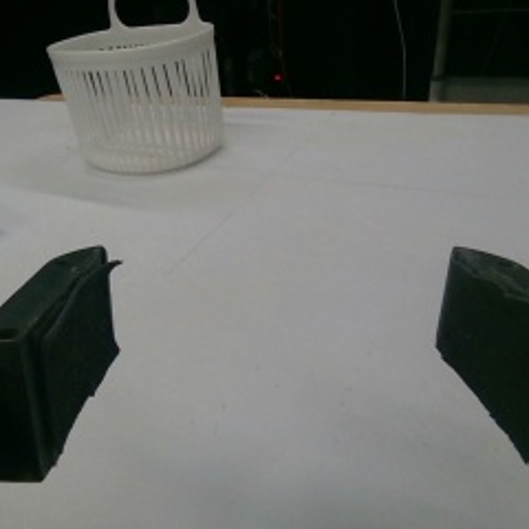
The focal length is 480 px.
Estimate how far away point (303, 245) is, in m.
0.265
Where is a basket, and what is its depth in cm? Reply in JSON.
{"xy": [139, 100], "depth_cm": 33.9}
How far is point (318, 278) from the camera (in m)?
0.239
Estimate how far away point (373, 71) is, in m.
1.674
